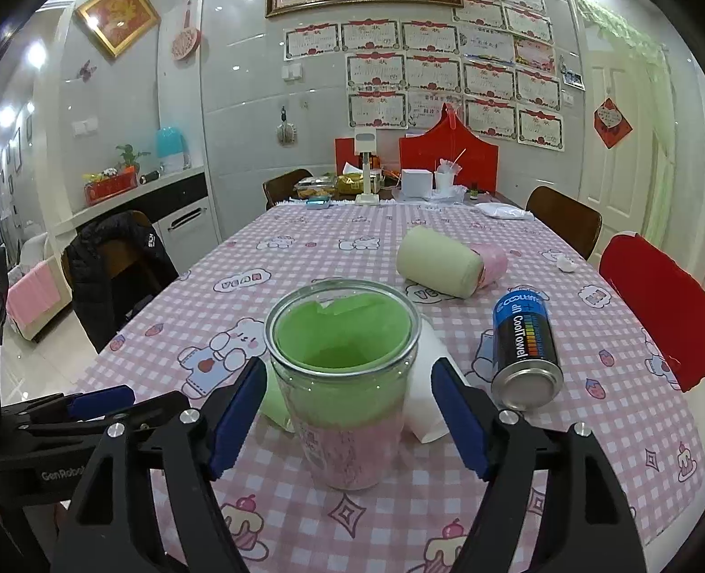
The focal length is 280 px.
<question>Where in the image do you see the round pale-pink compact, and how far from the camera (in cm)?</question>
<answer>no round pale-pink compact visible</answer>
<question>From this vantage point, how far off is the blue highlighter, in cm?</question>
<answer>not in frame</answer>
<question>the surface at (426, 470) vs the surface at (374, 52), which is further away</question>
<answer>the surface at (374, 52)</answer>
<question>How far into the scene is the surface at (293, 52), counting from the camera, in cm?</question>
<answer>98.7 centimetres</answer>
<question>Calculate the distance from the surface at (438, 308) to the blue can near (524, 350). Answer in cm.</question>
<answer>16.6 centimetres</answer>
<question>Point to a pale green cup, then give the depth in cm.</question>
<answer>(439, 262), 34.3 centimetres</answer>
